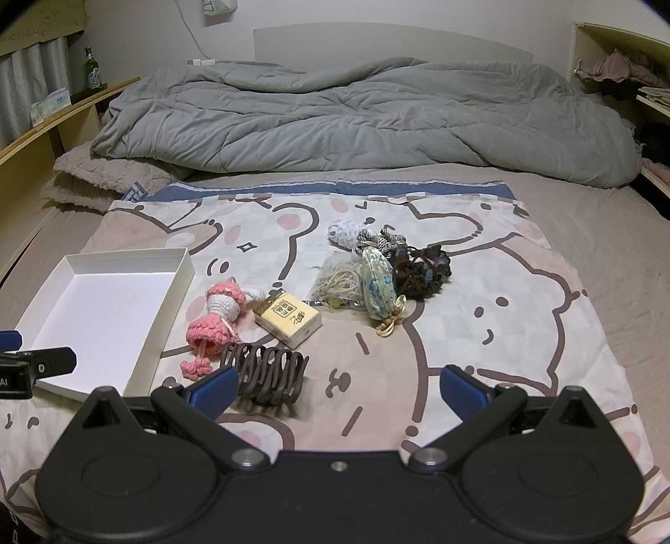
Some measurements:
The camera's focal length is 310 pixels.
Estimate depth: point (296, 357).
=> 31.5cm
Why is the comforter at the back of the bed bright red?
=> The comforter at the back of the bed is actually grey, not red.
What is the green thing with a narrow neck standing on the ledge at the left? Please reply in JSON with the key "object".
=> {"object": "bottle"}
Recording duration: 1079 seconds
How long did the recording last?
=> The recording lasted 1079 seconds.
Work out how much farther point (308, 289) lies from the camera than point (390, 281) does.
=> 7.3cm
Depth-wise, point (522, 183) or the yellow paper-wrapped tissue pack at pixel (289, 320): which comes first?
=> The yellow paper-wrapped tissue pack at pixel (289, 320)
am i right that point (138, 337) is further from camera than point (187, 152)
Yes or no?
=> No
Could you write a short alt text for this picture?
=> A black robot gripper faces a bed where small items and a shallow box lie on a cartoon-print cloth.
